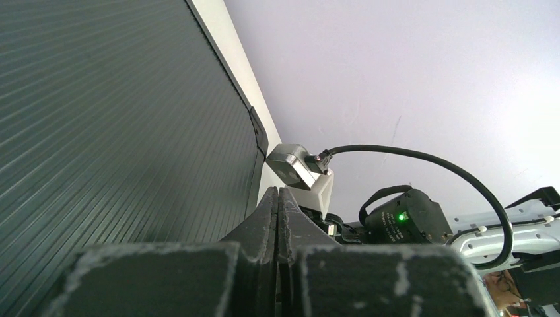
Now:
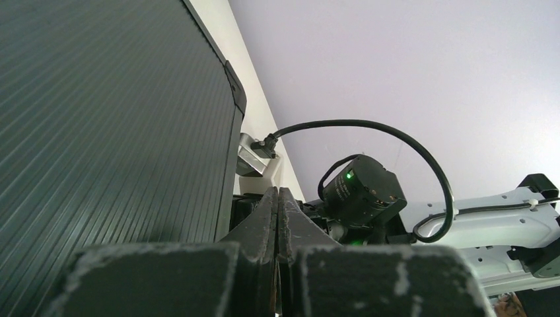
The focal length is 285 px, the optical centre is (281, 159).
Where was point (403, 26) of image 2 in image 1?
out of view
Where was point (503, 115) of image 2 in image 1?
[502, 92]
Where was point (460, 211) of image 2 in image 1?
moved
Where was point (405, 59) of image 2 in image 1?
[401, 34]
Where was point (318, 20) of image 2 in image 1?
out of view
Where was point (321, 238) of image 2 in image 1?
on the gripper
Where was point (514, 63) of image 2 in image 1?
[516, 35]
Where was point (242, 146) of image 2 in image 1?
moved
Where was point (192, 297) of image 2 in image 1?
on the gripper
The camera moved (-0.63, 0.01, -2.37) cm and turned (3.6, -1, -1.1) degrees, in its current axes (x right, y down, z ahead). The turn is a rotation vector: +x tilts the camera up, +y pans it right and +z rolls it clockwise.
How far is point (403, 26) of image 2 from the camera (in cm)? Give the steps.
In image 1: out of view, so can't triangulate
Depth by eye ≈ 72.0 cm
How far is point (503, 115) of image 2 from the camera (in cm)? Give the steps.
In image 1: (502, 92)
Lens distortion: small
With the camera's turn undone = (502, 92) rotated by (-3.6, 1, 1.1) degrees = (508, 114)
Parallax in x = 508 - 503 = 5 px, too small to triangulate
Depth by eye ≈ 71.0 cm
